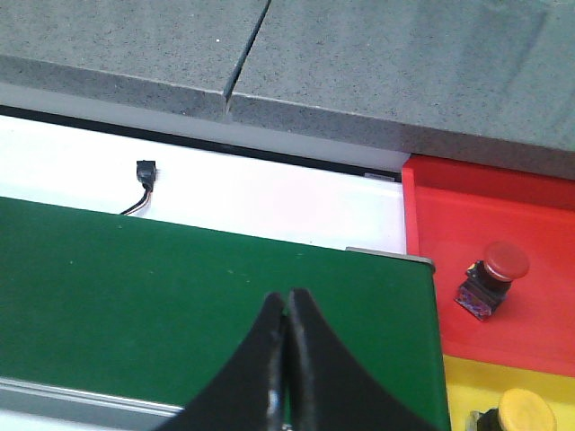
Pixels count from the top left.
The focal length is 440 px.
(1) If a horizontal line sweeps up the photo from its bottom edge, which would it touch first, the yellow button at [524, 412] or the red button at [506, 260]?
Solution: the yellow button
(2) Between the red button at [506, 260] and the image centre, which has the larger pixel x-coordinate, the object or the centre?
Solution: the object
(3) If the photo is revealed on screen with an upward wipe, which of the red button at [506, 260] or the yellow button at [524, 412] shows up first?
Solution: the yellow button
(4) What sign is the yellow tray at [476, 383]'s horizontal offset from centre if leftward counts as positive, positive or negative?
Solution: negative
